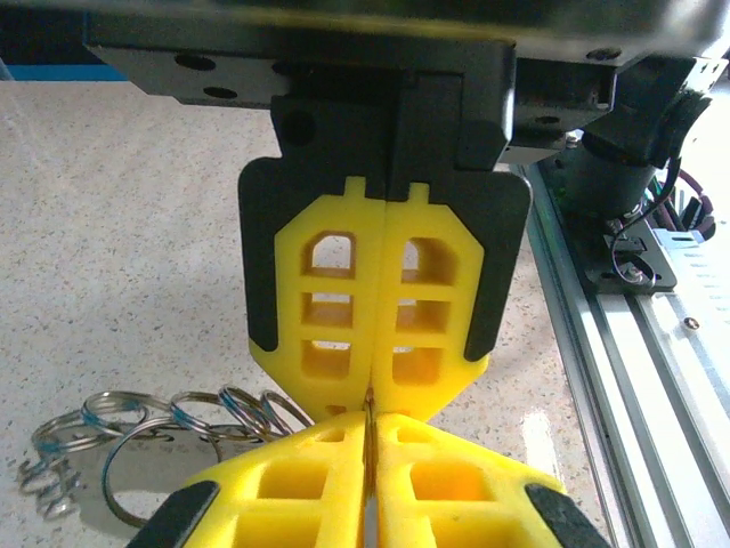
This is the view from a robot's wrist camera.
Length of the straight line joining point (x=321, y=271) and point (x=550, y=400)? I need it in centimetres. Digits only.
24.7
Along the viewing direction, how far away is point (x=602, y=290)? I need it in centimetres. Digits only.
33.5
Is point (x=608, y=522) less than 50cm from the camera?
yes
